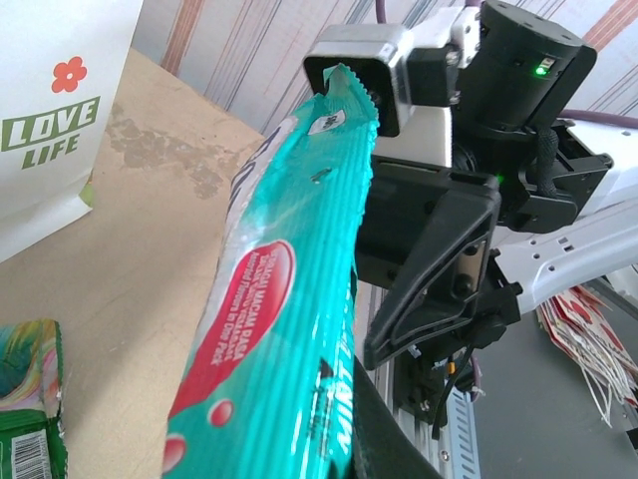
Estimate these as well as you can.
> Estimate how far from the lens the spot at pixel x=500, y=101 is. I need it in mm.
Close to 218 millimetres.
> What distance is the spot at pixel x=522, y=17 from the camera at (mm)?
Estimated at 209 millimetres.
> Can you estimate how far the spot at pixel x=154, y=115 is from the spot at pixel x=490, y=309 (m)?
Around 0.477 metres, point to point.
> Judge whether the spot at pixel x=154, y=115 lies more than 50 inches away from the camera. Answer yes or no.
no
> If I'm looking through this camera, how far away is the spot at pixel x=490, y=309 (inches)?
The camera is 15.7 inches from the spot at pixel x=490, y=309.
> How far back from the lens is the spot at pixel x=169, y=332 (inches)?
13.1 inches.
